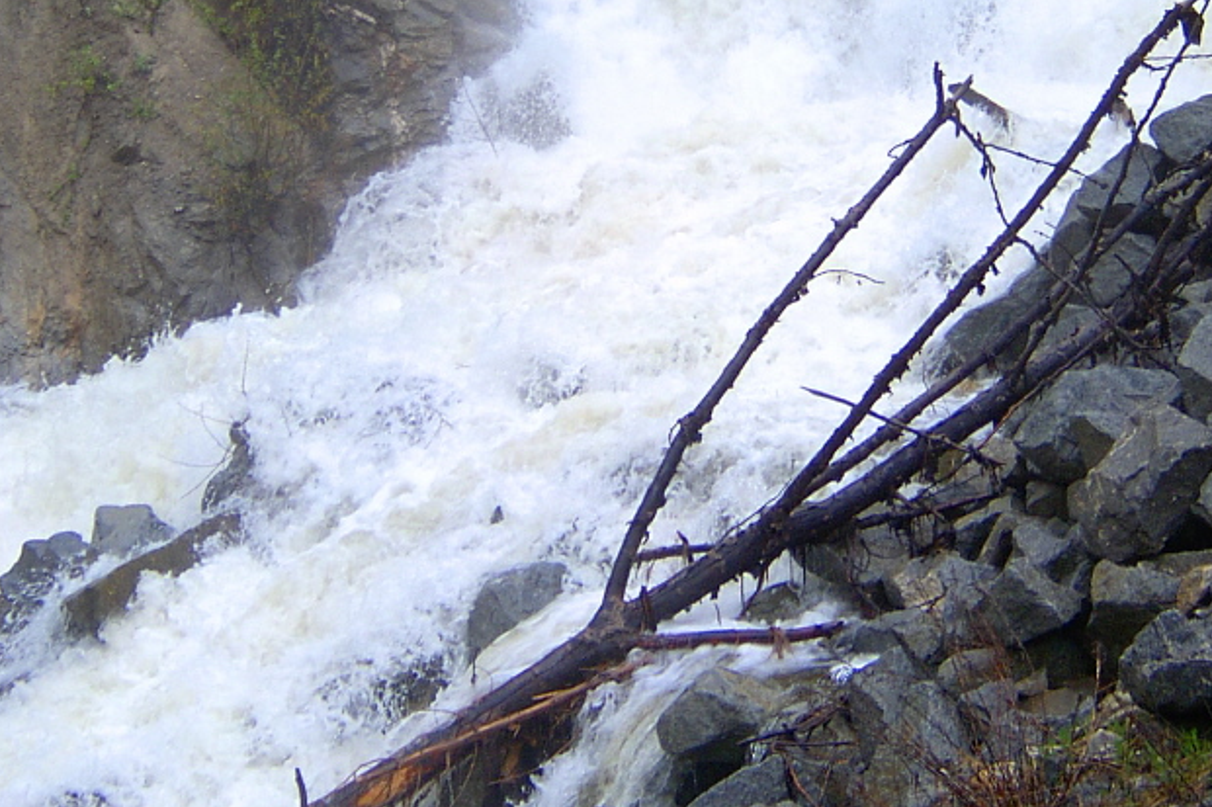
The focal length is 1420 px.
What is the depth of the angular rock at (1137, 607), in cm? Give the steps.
Endpoints: (1115, 563), (1115, 659)
Actual size ~ 31.4 cm
Size in pixels = 659 - 563 = 96 px
Depth = focal length * actual size / size in pixels = 1420 * 31.4 / 96 = 464.5 cm
